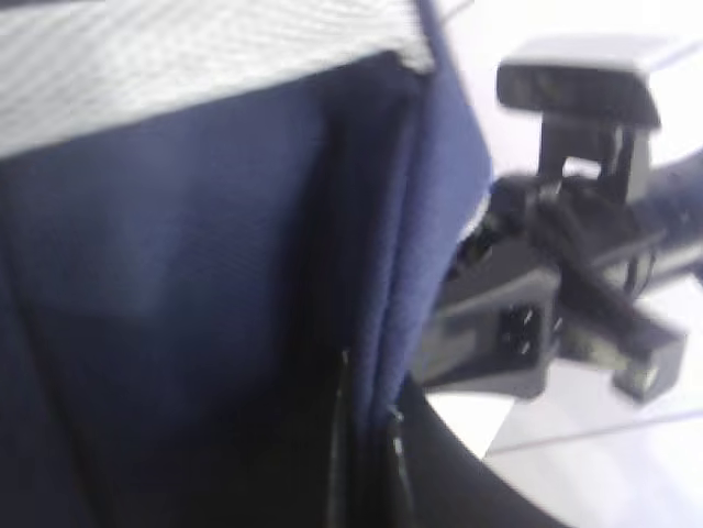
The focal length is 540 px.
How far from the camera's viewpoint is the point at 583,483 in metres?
1.056

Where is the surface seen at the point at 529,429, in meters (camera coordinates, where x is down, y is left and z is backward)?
(0.363, -0.353, -1.080)

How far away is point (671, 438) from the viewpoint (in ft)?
3.119

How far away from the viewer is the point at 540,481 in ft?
3.624

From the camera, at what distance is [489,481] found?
0.231 feet

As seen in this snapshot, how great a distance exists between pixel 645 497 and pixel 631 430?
5.40 inches

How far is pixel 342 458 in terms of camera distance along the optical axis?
0.258ft

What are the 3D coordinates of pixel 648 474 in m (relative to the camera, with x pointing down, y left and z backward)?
(0.413, -0.537, -0.987)

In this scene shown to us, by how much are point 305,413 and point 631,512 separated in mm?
1172

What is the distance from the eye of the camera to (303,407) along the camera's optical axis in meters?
0.091

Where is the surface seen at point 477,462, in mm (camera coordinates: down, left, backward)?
(30, -17, -76)

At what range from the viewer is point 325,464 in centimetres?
7.4

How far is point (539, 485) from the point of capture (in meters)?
1.109

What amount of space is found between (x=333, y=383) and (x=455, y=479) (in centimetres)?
3.2

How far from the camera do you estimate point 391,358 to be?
0.095 meters

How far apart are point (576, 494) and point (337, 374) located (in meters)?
1.162
